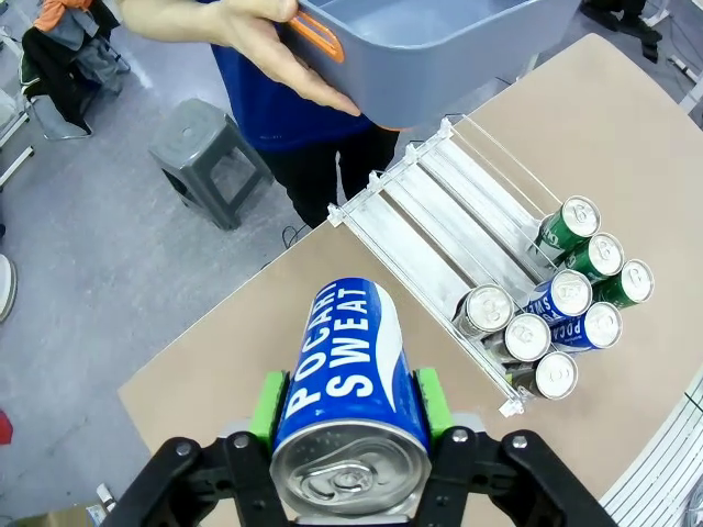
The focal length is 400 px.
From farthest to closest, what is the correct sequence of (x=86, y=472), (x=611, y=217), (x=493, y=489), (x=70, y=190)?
(x=70, y=190)
(x=86, y=472)
(x=611, y=217)
(x=493, y=489)

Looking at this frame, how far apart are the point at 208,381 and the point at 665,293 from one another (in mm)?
726

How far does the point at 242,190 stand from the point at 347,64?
52.31 inches

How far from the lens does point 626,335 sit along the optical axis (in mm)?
492

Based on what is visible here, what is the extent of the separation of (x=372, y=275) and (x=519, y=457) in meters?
0.459

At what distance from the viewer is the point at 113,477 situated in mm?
1277

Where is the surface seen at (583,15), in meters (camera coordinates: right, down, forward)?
(1.422, -1.542, 1.785)

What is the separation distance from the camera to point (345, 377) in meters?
0.117

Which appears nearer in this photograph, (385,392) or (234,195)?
(385,392)

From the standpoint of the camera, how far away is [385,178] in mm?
577

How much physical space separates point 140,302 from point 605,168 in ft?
5.406

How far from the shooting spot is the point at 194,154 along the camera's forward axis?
119.1 cm

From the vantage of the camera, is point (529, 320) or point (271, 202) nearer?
point (529, 320)

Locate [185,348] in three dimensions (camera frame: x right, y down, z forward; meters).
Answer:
(-0.248, 0.122, 0.542)

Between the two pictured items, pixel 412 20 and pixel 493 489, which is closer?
pixel 493 489

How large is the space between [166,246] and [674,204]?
170.9 centimetres

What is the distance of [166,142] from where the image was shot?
1216 mm

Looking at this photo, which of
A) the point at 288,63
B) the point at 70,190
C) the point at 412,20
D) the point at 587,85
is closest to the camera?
the point at 288,63

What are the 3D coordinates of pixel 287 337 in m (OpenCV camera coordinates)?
(-0.090, 0.098, 0.536)

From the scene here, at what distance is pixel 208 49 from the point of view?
1.881 metres

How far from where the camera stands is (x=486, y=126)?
0.602 metres

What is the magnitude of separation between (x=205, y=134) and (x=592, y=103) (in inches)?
44.24

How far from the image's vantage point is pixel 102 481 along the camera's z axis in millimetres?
1270
